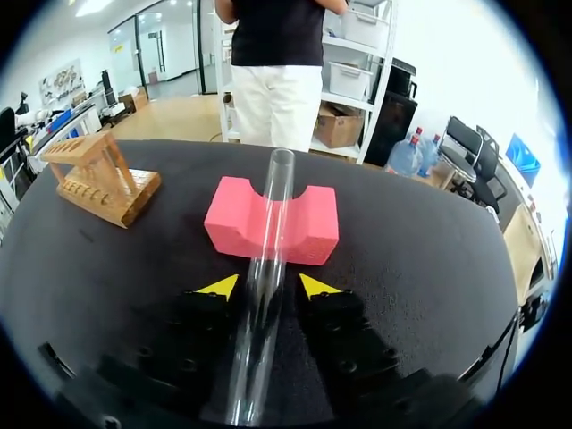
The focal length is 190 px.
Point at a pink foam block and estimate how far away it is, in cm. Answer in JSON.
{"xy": [235, 222], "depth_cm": 10.8}
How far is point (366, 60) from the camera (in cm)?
109.3
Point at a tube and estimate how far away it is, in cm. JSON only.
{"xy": [256, 331], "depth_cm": 8.9}
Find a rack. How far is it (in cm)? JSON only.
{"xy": [372, 105], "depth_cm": 103.3}
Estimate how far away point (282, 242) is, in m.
0.12
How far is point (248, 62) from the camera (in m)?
0.51
